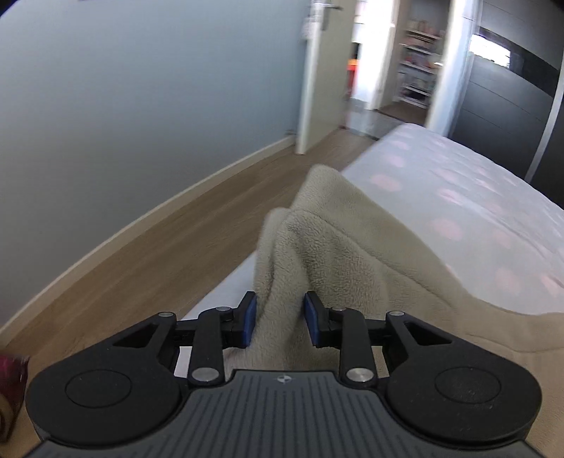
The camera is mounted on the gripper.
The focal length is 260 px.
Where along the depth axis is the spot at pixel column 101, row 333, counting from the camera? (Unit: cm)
Roughly 66.6cm from the viewpoint.

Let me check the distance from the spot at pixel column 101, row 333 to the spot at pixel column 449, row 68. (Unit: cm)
It's about 239.7cm.

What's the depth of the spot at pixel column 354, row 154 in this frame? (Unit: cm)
Maybe 172.8cm.

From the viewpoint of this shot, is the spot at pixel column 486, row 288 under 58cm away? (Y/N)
Y

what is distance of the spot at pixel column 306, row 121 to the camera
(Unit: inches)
Depth: 58.5in.

